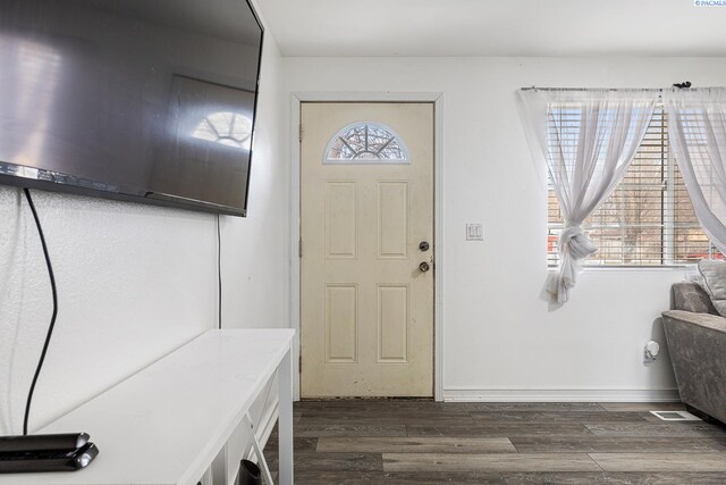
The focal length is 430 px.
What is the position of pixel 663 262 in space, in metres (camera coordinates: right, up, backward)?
(2.07, -0.14, -2.98)

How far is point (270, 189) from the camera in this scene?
8.61 ft

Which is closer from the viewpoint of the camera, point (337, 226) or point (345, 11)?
point (345, 11)

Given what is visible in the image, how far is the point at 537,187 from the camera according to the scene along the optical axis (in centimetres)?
297

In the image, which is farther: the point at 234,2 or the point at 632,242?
the point at 632,242

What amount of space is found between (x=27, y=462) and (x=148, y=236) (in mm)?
699

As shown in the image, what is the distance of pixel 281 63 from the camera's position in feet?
9.66

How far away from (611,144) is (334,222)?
6.36 feet

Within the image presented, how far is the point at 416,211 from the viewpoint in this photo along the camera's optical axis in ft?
9.83

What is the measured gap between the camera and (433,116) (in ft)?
9.82

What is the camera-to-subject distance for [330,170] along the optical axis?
3004mm

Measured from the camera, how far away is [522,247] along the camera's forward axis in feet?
9.76

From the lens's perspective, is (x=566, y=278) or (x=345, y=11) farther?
(x=566, y=278)

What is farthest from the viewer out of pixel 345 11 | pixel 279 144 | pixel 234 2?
pixel 279 144

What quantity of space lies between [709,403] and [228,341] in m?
2.76

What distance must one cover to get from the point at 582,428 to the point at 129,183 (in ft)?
8.79

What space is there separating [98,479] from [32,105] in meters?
0.56

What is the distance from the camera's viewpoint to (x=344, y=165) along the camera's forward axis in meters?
3.00

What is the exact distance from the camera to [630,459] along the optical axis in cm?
218

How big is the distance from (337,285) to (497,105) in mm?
1665

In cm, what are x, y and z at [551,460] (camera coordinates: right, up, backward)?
(95, -109, -216)

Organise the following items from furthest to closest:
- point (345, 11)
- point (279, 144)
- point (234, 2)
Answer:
point (279, 144), point (345, 11), point (234, 2)

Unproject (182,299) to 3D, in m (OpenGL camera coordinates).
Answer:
(-0.60, -0.19, -1.43)
